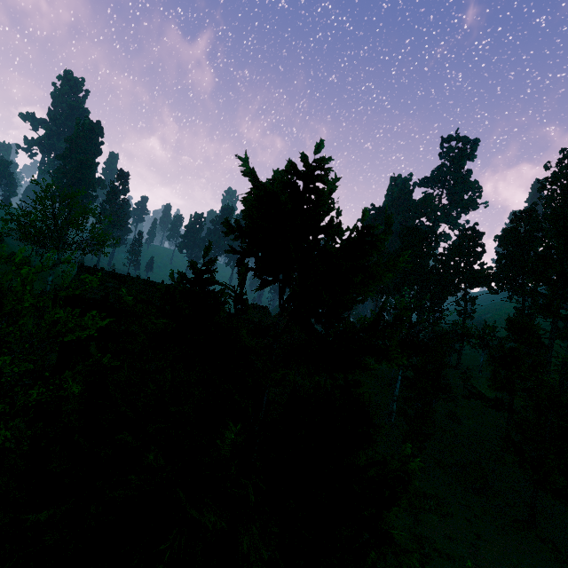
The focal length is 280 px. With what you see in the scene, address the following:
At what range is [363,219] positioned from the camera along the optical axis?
2465 millimetres

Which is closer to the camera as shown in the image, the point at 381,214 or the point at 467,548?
the point at 467,548

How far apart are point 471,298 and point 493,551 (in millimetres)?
48247

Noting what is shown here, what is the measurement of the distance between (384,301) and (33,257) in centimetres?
8660

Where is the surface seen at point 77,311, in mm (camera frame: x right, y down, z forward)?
(-7050, 955, 9703)

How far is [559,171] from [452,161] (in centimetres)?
2725

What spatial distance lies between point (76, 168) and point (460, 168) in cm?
10564

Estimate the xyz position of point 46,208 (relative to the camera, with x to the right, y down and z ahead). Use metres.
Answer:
(-29.78, -9.52, 35.62)

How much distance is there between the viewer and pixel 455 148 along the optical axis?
76250mm

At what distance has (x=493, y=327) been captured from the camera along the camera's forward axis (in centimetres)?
5147

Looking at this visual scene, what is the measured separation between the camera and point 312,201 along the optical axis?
8.43 feet

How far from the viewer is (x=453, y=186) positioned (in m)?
79.9

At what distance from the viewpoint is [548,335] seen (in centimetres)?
6556

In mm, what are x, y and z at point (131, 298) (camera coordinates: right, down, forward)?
(-1320, 127, 2463)

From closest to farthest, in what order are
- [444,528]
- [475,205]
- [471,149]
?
[444,528] → [475,205] → [471,149]

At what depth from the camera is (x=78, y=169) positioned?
78812 millimetres

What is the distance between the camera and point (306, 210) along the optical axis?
2625 mm

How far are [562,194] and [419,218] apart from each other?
34895mm

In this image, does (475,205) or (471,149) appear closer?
(475,205)

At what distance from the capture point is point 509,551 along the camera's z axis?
50.5 feet

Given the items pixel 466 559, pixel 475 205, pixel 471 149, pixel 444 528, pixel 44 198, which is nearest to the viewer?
pixel 466 559

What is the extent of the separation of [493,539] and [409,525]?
16.6 ft

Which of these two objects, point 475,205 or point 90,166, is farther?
point 90,166
